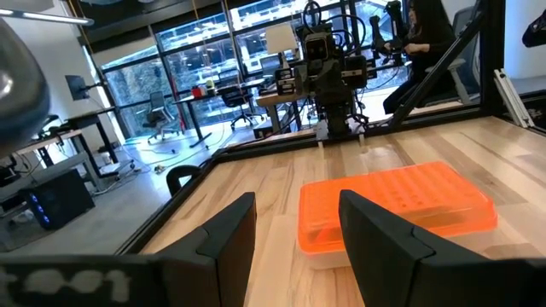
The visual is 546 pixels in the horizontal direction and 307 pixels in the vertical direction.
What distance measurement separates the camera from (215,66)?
4.32 metres

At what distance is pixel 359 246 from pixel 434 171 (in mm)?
322

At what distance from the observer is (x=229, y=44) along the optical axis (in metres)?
4.19

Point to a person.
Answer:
(424, 34)

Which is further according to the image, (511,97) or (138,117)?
(138,117)

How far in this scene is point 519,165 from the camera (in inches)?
17.16

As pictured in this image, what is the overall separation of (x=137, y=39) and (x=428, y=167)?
5.00 m

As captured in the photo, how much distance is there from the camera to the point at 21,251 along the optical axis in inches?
96.66

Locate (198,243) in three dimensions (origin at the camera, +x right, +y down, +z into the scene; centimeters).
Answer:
(-1.8, 2.0, 6.5)

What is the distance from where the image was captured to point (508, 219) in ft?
1.10

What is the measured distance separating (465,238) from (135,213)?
2.85 meters

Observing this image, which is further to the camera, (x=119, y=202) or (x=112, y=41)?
(x=112, y=41)

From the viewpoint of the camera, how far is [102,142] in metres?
4.03

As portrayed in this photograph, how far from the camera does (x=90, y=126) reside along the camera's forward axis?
379.2cm

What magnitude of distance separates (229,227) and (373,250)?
0.04 metres

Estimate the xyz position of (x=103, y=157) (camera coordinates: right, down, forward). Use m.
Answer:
(-2.516, 0.011, 4.035)

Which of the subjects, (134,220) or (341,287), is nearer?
(341,287)

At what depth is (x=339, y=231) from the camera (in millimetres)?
300
